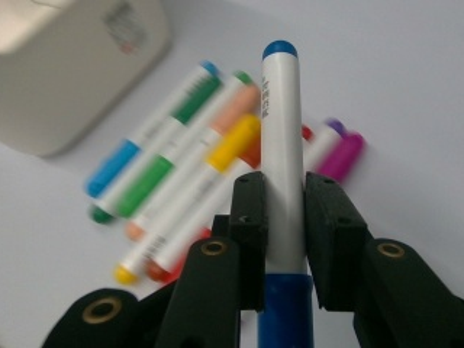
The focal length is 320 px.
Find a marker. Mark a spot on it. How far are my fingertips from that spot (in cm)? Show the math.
Where the fingertips would meet: at (277, 192), depth ≈ 11.2 cm
Marker: at (135, 144), depth ≈ 23.0 cm
Ahead = object depth − fingertip depth = 23.0 − 11.2 = 11.8 cm
Right of the fingertips ≈ -9.4 cm
Down from the fingertips ≈ -2.9 cm
Straight-line distance = √(ahead² + right² + down²) = √(11.8² + (-9.4)² + (-2.9)²) = 15.4 cm
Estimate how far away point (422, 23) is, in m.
0.243
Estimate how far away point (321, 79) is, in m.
0.239
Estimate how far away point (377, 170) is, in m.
0.198
